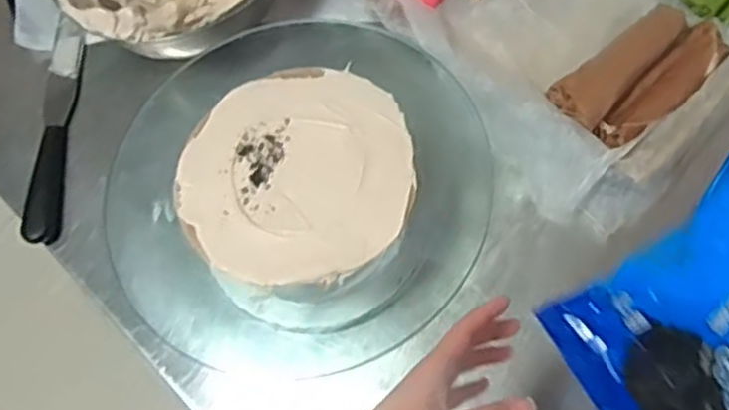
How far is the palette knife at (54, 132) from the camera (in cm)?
76.5
